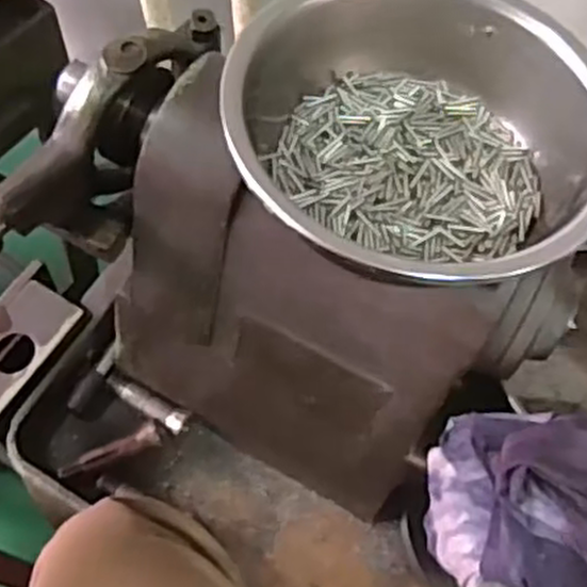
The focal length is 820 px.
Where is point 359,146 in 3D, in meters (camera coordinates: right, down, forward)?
(0.034, -0.076, 0.419)

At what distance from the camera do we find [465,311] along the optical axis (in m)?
0.42

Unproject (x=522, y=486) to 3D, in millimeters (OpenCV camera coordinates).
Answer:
(106, 88, 399)

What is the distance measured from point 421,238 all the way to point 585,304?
18.1cm

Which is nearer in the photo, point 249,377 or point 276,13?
point 276,13

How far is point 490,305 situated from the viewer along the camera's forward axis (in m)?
0.42

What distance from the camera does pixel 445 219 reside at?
40.4 centimetres

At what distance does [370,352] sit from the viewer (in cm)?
46.4

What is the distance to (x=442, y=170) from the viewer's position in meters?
0.42

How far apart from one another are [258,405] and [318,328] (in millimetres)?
123

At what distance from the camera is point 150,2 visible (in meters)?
0.65

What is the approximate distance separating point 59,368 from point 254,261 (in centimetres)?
24.9

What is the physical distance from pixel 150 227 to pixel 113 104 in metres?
0.07

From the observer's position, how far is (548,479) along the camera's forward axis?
390 mm

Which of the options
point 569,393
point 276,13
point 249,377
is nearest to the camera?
point 276,13

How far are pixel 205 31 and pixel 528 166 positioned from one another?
0.702 ft

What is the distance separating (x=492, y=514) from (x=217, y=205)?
20.7 centimetres

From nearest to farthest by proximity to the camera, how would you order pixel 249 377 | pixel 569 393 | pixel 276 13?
pixel 276 13, pixel 569 393, pixel 249 377

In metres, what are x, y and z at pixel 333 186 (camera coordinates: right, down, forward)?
(0.020, -0.054, 0.409)

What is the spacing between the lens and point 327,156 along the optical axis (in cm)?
41.5

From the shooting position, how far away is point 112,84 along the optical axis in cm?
45.0

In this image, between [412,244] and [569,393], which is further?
[569,393]
